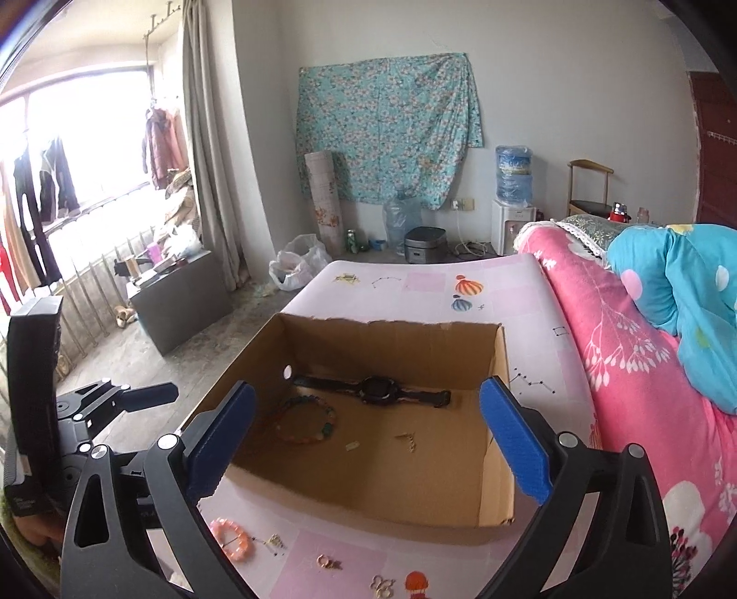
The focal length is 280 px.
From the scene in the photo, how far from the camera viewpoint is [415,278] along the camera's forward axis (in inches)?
25.71

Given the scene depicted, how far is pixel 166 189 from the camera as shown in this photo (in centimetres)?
159.6

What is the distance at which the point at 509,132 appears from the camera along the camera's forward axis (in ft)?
4.791

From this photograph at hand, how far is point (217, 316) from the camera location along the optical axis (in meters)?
1.507

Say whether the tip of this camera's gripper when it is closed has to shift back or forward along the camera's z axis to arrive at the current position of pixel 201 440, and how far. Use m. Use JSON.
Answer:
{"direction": "back", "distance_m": 0.061}

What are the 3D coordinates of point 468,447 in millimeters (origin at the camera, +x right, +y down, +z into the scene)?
(117, 163, 279)

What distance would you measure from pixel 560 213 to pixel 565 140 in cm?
55.1

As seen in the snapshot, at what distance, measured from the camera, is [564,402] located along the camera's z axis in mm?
283

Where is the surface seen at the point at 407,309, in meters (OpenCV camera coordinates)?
(0.081, 0.010, 0.543)

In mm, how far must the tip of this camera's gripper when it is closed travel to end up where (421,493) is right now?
203

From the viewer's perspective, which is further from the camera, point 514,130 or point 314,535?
point 514,130

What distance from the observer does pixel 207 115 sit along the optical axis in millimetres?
1213

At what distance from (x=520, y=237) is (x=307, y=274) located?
121.7 cm

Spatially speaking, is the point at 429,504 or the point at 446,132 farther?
the point at 446,132

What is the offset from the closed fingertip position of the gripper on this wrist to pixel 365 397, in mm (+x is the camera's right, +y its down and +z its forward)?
(-2, 84, 226)

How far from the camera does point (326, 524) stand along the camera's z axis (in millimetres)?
224

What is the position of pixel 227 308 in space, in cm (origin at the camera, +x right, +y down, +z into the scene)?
(-82.6, 2.4, 155.5)

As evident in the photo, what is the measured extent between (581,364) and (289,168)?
199.7 cm

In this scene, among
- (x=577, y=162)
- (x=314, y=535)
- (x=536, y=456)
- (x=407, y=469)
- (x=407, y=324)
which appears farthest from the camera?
(x=577, y=162)

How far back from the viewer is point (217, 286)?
146.6 centimetres

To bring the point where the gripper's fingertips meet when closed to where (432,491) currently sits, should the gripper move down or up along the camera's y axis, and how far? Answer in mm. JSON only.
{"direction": "down", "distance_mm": 158}

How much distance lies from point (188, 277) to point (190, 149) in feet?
2.674

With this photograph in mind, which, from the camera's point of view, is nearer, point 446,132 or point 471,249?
point 446,132

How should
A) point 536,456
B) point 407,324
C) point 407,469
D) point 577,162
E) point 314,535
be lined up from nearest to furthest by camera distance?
point 536,456, point 314,535, point 407,469, point 407,324, point 577,162

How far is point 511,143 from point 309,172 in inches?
55.48

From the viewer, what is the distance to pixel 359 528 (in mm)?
217

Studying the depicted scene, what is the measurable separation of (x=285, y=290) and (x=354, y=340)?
1.422 metres
